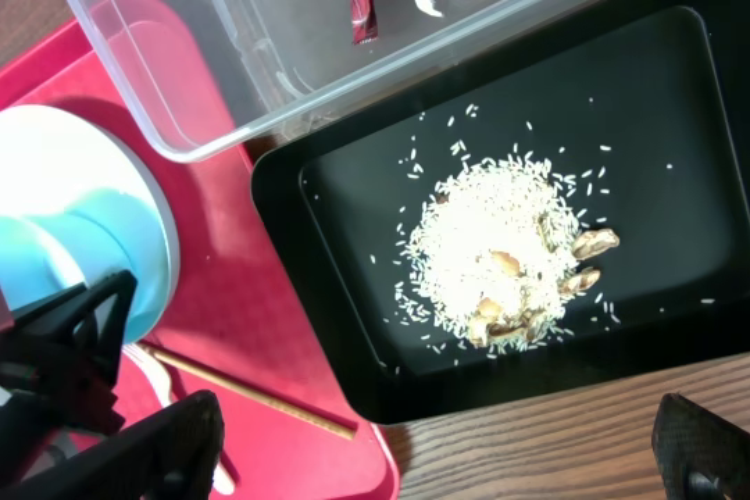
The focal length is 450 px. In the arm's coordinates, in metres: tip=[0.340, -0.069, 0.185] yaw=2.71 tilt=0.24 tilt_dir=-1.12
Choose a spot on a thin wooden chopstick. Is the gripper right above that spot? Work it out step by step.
Thin wooden chopstick: pixel (297, 411)
Spot straight below the gripper: (496, 224)
Gap right in the picture ~ -0.148 m
Gap up in the picture ~ -0.159 m
Picture right, in the arm's axes = (cos(yaw), sin(yaw)) = (cos(2.71), sin(2.71)) = (-0.908, 0.418)
Picture up, in the arm's axes = (-sin(yaw), cos(yaw)) = (-0.418, -0.908)
Move = gap right * picture right + gap up * picture up = -0.148 * (-0.908, 0.418) + (-0.159) * (-0.418, -0.908) = (0.201, 0.083) m
Goal = tip + move = (0.340, -0.069) + (0.201, 0.083) = (0.541, 0.014) m
Length of the move = sqrt(0.201**2 + 0.083**2) = 0.217 m
Lined up (within 0.02 m)? 0.217 >= 0.02, so no
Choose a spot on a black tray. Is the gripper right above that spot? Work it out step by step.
Black tray: pixel (671, 64)
Spot straight below the gripper: (496, 224)
Gap right in the picture ~ 0.087 m
Gap up in the picture ~ 0.090 m
Picture right, in the arm's axes = (cos(yaw), sin(yaw)) = (cos(2.71), sin(2.71)) = (-0.908, 0.418)
Picture up, in the arm's axes = (-sin(yaw), cos(yaw)) = (-0.418, -0.908)
Move = gap right * picture right + gap up * picture up = 0.087 * (-0.908, 0.418) + 0.090 * (-0.418, -0.908) = (-0.117, -0.045) m
Goal = tip + move = (0.340, -0.069) + (-0.117, -0.045) = (0.223, -0.114) m
Length of the move = sqrt((-0.117)**2 + (-0.045)**2) = 0.125 m
Lined up (within 0.02 m)? 0.125 >= 0.02, so no
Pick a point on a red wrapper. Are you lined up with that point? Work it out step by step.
Red wrapper: pixel (365, 27)
Spot straight below the gripper: (496, 224)
Gap right in the picture ~ -0.076 m
Gap up in the picture ~ 0.109 m
Picture right, in the arm's axes = (cos(yaw), sin(yaw)) = (cos(2.71), sin(2.71)) = (-0.908, 0.418)
Picture up, in the arm's axes = (-sin(yaw), cos(yaw)) = (-0.418, -0.908)
Move = gap right * picture right + gap up * picture up = -0.076 * (-0.908, 0.418) + 0.109 * (-0.418, -0.908) = (0.023, -0.131) m
Goal = tip + move = (0.340, -0.069) + (0.023, -0.131) = (0.363, -0.200) m
Length of the move = sqrt(0.023**2 + (-0.131)**2) = 0.133 m
Lined up (within 0.02 m)? 0.133 >= 0.02, so no
